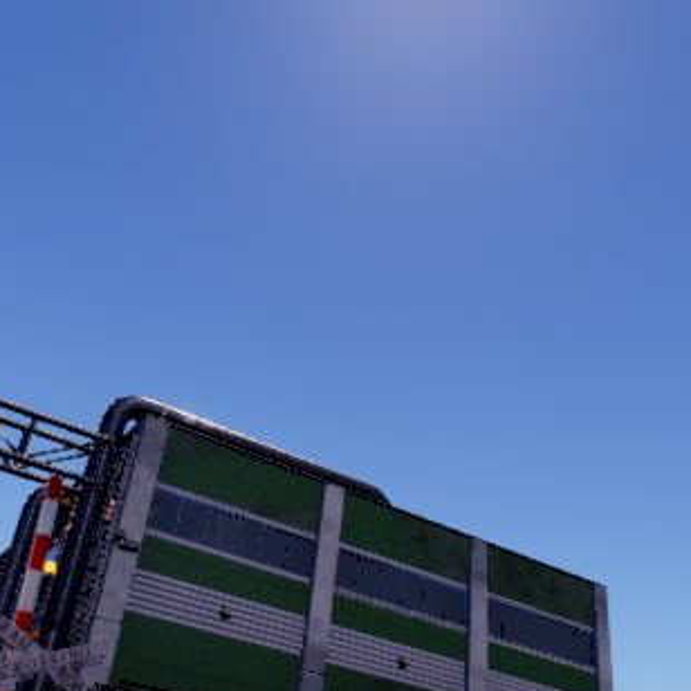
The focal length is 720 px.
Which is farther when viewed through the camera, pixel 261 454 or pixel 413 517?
pixel 413 517

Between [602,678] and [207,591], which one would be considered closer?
[207,591]

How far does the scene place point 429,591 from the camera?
30417 millimetres

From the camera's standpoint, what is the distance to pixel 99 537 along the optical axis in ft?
44.2

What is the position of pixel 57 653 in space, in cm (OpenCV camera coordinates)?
(-458, 503, 1047)

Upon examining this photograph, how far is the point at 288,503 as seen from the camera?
28.0 metres

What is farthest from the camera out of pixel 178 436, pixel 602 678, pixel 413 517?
pixel 602 678

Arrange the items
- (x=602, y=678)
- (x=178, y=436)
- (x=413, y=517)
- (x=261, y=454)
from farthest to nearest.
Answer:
(x=602, y=678) > (x=413, y=517) > (x=261, y=454) > (x=178, y=436)

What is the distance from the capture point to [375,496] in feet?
104

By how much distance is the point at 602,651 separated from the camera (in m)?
34.4

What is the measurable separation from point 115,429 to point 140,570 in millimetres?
5424

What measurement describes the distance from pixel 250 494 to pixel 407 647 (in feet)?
29.6

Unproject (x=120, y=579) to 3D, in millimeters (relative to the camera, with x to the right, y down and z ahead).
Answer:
(-7598, 8171, 22623)

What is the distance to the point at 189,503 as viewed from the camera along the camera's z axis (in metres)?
25.7

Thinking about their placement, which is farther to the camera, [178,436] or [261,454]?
[261,454]

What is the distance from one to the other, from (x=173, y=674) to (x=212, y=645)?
170 cm

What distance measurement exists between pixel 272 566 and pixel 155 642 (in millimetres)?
5409

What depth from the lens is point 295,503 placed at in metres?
28.2

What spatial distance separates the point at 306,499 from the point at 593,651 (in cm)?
1686

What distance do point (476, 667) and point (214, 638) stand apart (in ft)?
39.8

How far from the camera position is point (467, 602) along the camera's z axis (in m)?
31.1

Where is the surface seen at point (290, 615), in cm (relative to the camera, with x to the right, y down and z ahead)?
(-214, 1054, 2595)

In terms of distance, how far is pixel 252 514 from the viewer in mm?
26865
